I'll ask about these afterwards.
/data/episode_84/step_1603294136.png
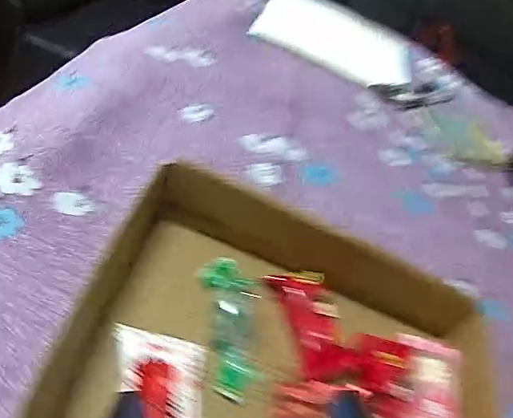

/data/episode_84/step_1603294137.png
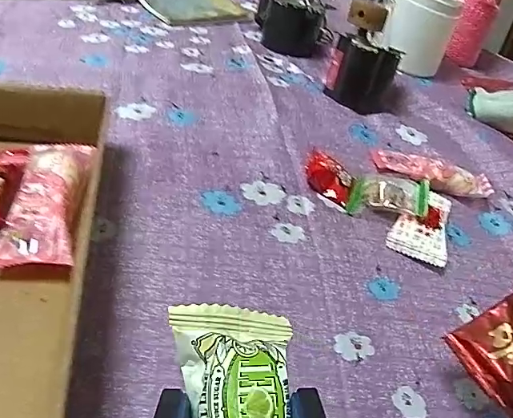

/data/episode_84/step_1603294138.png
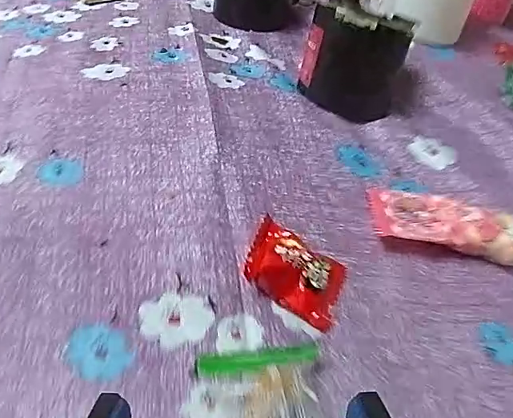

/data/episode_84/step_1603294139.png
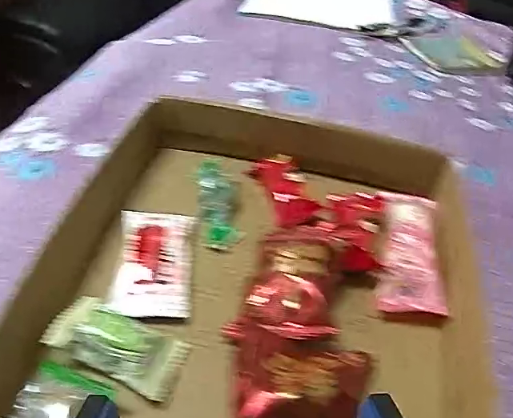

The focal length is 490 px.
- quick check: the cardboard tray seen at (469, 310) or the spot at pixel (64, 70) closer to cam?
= cardboard tray seen at (469, 310)
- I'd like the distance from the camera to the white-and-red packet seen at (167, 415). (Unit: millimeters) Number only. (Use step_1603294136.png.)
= 175
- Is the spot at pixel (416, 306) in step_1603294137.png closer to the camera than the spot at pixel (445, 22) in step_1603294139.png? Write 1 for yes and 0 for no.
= 1
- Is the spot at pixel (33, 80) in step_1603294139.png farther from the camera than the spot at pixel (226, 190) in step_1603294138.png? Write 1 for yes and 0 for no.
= 1
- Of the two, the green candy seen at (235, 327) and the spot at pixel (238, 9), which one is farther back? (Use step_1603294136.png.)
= spot at pixel (238, 9)
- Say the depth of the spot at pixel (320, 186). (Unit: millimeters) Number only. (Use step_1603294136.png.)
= 337
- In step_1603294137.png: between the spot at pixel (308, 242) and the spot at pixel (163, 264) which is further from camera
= spot at pixel (308, 242)
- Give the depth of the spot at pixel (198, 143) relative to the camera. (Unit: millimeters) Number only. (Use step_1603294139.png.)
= 330
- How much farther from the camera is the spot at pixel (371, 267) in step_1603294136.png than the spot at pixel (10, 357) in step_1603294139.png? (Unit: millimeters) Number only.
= 81
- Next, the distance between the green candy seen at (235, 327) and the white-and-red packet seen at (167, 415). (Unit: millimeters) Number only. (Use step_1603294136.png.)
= 54
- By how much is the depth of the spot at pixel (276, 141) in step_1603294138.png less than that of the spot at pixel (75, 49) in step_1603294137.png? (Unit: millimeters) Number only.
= 145
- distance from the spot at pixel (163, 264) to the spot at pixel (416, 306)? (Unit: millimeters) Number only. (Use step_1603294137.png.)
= 135
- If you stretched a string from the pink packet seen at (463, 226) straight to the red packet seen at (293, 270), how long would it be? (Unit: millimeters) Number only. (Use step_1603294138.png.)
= 86
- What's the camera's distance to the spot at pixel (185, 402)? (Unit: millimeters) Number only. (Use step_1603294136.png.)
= 183
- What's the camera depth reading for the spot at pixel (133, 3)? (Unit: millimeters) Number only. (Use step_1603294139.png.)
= 1392
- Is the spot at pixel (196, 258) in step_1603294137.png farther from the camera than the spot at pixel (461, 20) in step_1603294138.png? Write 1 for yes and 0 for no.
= 0
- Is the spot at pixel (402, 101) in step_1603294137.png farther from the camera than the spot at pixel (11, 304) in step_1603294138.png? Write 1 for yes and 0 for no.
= 1
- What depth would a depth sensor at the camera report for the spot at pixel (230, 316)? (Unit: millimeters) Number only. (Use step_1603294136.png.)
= 217
